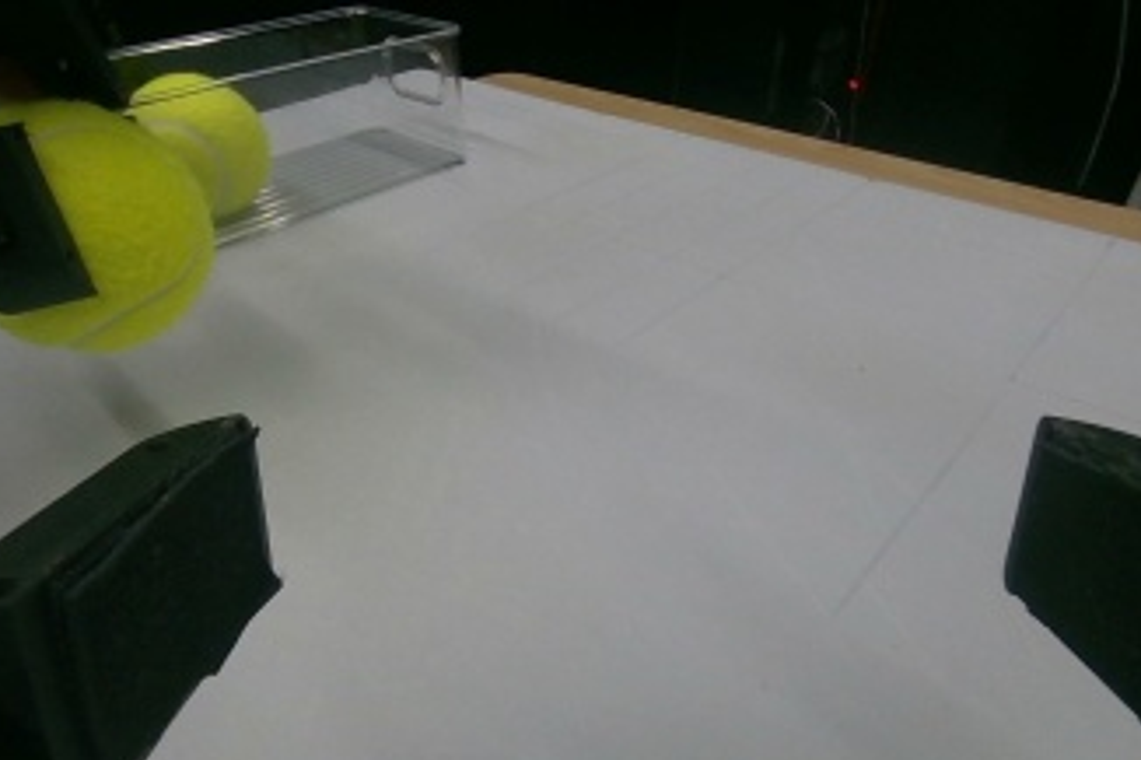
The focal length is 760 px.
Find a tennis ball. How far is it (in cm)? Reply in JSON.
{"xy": [127, 197], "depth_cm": 18.6}
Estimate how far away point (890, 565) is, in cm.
20.0
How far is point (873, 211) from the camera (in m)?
0.383
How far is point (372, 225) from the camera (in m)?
0.377
